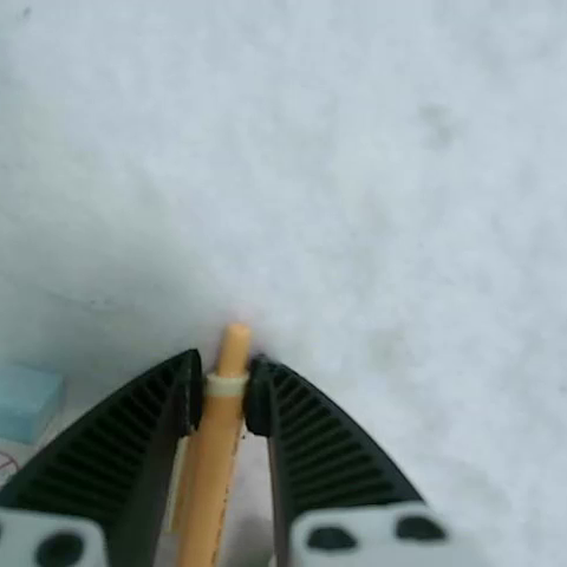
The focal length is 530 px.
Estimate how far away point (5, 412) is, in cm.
12.9
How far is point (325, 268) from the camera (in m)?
0.130
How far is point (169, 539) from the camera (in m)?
0.153
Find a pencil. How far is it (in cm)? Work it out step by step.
Pixel: (212, 474)
Opposite edges: (196, 442), (236, 450)
Apparent size = sqrt((236 - 196)^2 + (450 - 442)^2) = 41 px
Actual size: about 1.0 cm
Depth = focal length * actual size / apparent size = 530 * 1.0 / 41 = 12.9 cm
